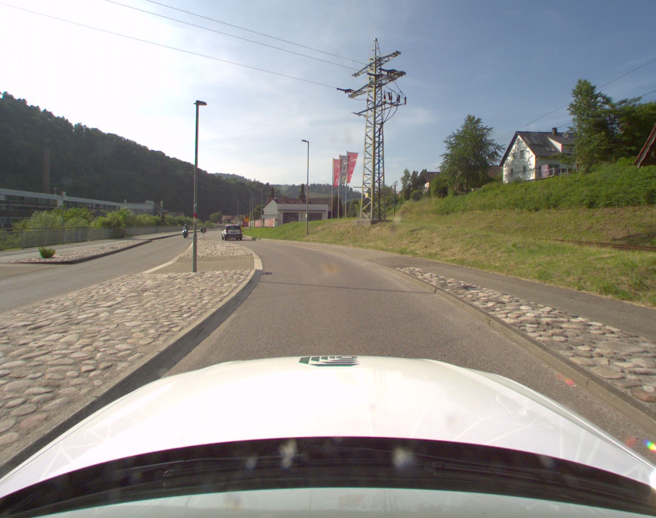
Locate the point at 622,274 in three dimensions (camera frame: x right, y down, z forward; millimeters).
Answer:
(5825, 271, 7195)

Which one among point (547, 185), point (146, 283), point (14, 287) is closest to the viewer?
point (146, 283)

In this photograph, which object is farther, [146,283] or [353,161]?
[353,161]

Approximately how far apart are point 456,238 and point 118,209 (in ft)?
119

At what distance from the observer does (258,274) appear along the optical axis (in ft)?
32.7

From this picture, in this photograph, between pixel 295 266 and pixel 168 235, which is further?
pixel 168 235

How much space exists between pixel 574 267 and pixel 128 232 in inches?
1677

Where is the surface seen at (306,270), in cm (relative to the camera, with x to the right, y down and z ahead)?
(-70, 32, 1120)

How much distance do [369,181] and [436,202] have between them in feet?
159

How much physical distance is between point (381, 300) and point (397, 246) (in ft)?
35.7

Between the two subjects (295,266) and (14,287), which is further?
(295,266)

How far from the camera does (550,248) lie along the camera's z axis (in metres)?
10.5

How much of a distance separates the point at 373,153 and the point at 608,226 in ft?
52.4

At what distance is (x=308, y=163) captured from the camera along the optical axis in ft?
97.5

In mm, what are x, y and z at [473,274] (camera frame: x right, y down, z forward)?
(3737, 368, 9331)

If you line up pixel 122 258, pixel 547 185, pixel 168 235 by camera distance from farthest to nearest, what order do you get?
1. pixel 168 235
2. pixel 547 185
3. pixel 122 258

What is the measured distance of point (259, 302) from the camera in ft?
22.4

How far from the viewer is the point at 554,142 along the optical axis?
5577 cm

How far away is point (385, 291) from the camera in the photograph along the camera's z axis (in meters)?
7.67

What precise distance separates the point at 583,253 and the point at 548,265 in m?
1.02

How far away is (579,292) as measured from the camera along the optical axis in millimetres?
6884

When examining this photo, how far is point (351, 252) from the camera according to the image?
1712 centimetres

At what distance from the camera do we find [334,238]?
24.7 m
